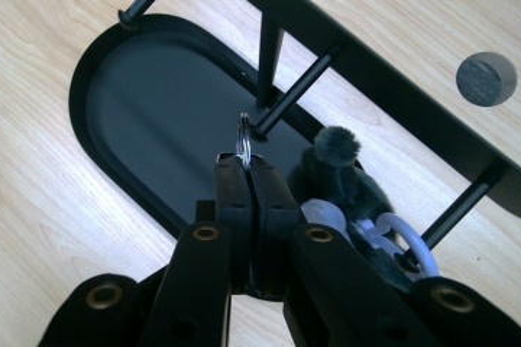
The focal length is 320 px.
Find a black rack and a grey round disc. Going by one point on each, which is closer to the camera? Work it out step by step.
Black rack: at (382, 80), depth ≈ 10.3 cm
Grey round disc: at (486, 78), depth ≈ 28.0 cm
Comparison: 10.3 < 28.0
Closer: black rack
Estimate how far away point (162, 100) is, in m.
0.304
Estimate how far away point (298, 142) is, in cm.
28.9
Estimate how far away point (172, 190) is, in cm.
29.9
